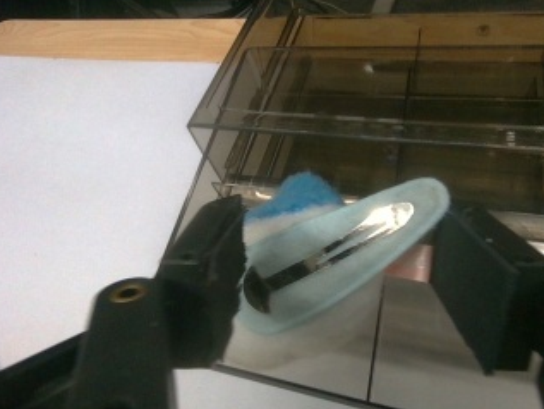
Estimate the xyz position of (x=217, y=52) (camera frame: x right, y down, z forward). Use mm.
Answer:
(-55, -154, 383)

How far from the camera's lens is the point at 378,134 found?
12.8 centimetres

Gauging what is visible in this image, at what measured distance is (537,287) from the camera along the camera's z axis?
63 millimetres

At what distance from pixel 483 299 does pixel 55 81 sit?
0.43 metres

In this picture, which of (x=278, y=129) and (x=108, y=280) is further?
(x=108, y=280)

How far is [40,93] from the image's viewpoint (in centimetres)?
38.6

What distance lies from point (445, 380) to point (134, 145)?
0.27 meters

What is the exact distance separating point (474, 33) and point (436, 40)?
0.02 metres

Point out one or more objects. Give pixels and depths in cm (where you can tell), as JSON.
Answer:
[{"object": "pale blue felt hair clip", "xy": [340, 251], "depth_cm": 9.7}, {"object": "smoky clear compartment box", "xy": [486, 128]}]

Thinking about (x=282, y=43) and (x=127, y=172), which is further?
(x=127, y=172)

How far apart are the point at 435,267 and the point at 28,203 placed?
31.4 centimetres

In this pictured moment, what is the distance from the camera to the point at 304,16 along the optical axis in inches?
8.90

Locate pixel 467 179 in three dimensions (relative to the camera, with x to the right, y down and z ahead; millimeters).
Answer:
(112, -14, 204)

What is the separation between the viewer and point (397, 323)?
0.19 meters

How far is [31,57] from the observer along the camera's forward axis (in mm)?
428

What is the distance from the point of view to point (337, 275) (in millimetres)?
94

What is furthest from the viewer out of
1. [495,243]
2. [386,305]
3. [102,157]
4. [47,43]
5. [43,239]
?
[47,43]

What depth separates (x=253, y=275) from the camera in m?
0.10
